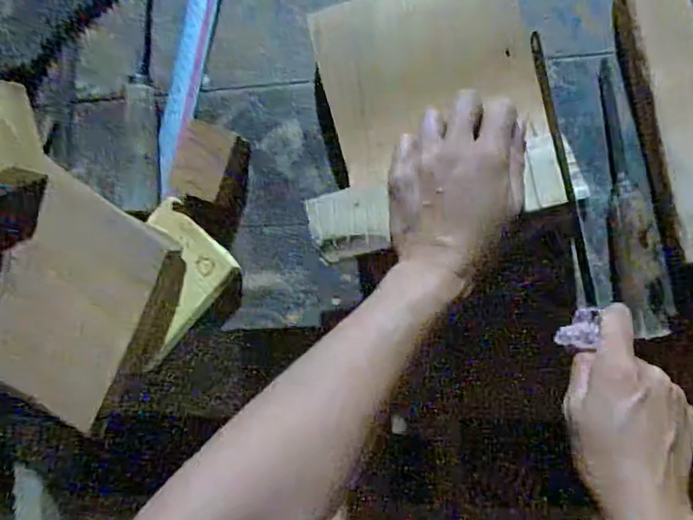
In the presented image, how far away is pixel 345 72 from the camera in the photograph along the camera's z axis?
1.432 ft

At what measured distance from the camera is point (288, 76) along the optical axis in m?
0.495

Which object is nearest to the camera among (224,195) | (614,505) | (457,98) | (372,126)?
(614,505)

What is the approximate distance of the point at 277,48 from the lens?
0.497 m

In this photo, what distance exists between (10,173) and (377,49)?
0.327m

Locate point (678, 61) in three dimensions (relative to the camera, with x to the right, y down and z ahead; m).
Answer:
(0.244, -0.146, 0.394)

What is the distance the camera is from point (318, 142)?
1.608 feet

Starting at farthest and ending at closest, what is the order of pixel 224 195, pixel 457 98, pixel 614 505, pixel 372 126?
1. pixel 224 195
2. pixel 372 126
3. pixel 457 98
4. pixel 614 505

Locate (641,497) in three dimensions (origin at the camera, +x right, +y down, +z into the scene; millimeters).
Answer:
(168, 135, 306)

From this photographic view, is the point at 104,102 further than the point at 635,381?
Yes

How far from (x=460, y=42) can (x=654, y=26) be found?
0.142 meters

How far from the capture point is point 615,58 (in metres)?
0.435

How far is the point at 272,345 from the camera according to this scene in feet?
1.602

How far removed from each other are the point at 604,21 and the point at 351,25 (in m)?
0.206

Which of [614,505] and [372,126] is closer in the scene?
[614,505]

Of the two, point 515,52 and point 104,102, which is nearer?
point 515,52

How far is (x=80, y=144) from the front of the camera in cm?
50.4

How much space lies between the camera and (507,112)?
0.360 meters

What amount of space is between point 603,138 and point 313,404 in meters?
0.320

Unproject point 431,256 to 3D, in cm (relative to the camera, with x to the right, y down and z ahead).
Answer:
(5.4, -0.2, 34.9)

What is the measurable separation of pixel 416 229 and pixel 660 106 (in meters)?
0.208

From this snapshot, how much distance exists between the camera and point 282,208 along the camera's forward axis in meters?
0.490
